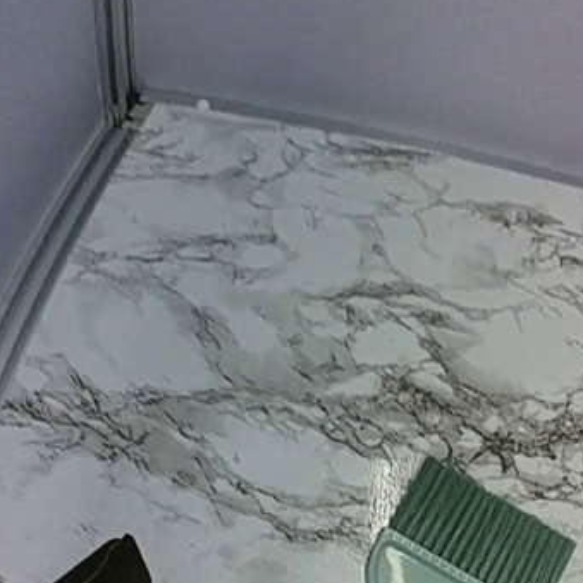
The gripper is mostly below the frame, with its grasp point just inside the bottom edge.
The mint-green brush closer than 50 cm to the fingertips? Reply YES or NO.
YES
